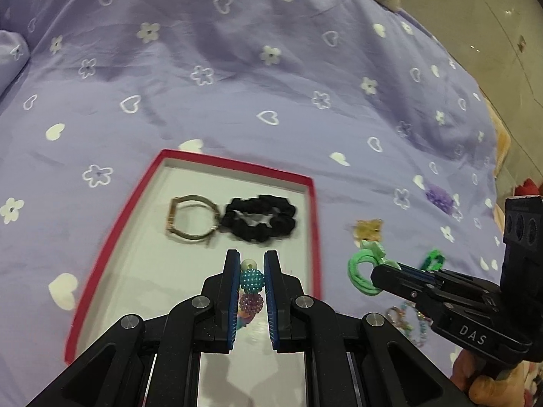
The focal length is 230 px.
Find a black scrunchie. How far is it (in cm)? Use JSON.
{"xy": [279, 208], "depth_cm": 27.5}
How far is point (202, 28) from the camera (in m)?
0.33
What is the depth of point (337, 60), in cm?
42.0
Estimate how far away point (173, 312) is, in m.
0.07
